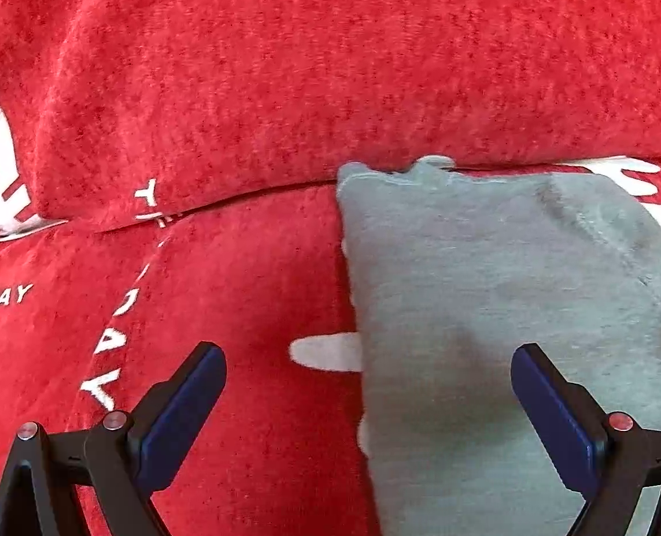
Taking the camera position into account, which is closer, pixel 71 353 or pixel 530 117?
pixel 530 117

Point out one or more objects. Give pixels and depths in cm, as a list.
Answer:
- red sofa cover (307, 23): 18.0 cm
- folded grey garment (509, 324): 14.6 cm

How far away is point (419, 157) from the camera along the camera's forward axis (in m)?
0.259

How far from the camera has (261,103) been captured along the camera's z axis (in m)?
0.213

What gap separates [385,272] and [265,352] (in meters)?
0.095

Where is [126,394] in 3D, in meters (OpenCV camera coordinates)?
(-0.154, 0.096, 0.220)

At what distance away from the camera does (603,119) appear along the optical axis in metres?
0.193

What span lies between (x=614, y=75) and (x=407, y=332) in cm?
24.0

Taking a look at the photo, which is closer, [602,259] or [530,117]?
[602,259]

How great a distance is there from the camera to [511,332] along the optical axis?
0.143 m

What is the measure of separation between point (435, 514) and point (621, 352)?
0.112m

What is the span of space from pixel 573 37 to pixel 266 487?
1.123 feet

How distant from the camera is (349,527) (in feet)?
0.479

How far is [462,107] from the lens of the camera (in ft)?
0.681

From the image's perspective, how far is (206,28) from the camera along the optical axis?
0.183 m

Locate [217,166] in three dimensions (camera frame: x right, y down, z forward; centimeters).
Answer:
(-8.6, -7.5, 24.9)

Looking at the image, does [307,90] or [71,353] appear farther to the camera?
[71,353]

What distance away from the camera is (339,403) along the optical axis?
19.0 cm
